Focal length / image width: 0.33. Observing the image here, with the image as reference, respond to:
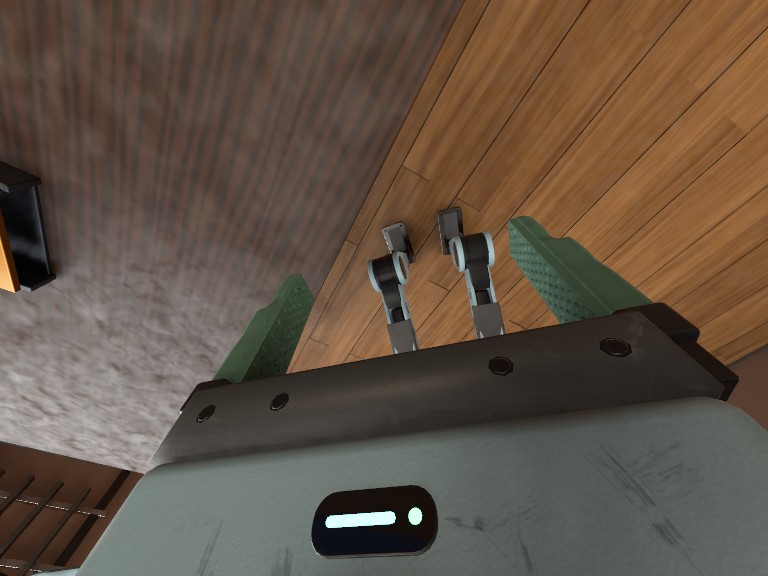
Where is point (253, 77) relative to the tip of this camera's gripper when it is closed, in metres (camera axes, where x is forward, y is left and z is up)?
(0.132, 0.142, 0.200)

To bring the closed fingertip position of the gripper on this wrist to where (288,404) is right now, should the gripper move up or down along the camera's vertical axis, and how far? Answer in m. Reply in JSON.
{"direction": "down", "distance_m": 0.040}

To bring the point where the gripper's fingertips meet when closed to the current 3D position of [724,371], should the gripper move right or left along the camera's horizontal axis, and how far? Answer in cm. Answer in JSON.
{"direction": "right", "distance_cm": 5.8}

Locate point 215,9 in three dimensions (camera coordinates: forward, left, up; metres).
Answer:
(0.257, 0.154, 0.255)

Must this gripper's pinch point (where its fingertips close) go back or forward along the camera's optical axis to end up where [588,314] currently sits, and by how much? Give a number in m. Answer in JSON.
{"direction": "back", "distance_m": 0.072}

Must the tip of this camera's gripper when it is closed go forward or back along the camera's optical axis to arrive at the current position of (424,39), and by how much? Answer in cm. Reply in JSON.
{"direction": "forward", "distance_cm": 11.2}

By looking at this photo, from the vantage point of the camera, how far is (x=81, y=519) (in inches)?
59.92

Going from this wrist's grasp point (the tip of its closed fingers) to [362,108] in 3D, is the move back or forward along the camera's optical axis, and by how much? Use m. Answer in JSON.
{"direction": "forward", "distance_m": 0.144}

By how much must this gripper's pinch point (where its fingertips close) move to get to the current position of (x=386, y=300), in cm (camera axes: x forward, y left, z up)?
(59.1, 0.3, -4.6)

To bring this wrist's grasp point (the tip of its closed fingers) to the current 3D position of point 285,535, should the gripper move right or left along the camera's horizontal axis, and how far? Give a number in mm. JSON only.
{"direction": "left", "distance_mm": 25}

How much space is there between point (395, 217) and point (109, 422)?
1035 millimetres

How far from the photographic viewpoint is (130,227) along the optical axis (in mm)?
382

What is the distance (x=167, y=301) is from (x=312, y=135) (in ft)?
1.178

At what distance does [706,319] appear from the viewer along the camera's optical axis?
136.9cm

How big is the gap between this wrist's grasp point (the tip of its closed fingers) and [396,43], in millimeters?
247

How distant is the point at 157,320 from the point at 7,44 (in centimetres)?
35.7

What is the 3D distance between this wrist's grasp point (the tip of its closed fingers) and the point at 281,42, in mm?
273

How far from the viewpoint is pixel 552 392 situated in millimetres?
49

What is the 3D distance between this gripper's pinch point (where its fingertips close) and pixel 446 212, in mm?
1008

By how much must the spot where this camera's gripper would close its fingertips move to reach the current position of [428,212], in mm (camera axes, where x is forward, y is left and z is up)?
(966, -168, 288)
